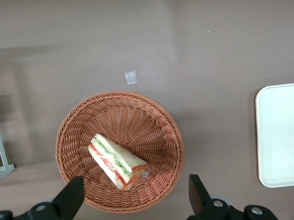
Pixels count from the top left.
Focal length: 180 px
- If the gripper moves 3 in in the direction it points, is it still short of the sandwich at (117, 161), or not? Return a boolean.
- True
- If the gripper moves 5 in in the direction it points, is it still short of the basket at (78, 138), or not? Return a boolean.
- True
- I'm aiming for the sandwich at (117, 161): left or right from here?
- Left.
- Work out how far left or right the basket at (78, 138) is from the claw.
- Left 16.3 cm.
